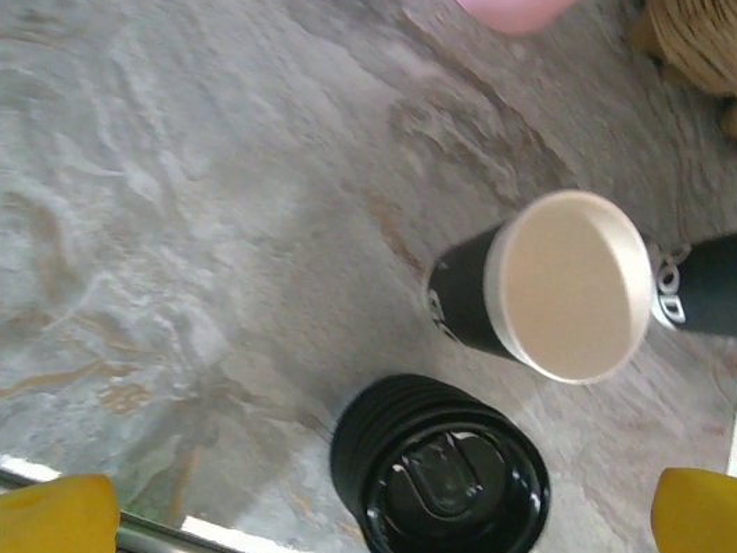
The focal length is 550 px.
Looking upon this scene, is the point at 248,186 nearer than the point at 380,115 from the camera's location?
Yes

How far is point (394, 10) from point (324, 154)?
107 mm

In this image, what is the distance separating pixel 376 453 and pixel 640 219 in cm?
28.5

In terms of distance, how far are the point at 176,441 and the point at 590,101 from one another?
1.174ft

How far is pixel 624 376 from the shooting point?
38.9cm

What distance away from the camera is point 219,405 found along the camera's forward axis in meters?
0.298

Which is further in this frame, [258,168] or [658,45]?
[658,45]

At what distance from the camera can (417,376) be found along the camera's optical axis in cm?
30.8

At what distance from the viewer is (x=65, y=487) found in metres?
0.083

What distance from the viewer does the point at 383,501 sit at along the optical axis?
9.89 inches

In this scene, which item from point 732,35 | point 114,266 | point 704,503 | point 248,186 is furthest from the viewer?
point 732,35

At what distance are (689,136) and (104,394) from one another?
1.475ft

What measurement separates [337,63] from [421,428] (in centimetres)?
22.3

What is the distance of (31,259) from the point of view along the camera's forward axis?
0.274m

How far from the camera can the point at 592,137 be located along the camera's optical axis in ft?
1.295

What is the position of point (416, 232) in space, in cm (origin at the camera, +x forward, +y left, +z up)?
(34.4, -3.0, 2.8)

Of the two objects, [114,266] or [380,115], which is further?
[380,115]

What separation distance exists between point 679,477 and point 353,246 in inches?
10.12

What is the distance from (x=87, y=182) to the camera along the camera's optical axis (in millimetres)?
285

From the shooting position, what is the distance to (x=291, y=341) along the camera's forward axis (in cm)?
31.3

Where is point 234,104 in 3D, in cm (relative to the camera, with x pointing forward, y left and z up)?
(31.3, 7.6, 9.7)

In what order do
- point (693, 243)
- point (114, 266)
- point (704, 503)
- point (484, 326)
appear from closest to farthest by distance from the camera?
point (704, 503)
point (484, 326)
point (114, 266)
point (693, 243)

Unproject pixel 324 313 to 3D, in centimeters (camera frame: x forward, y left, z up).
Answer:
(32.1, 2.6, -2.2)
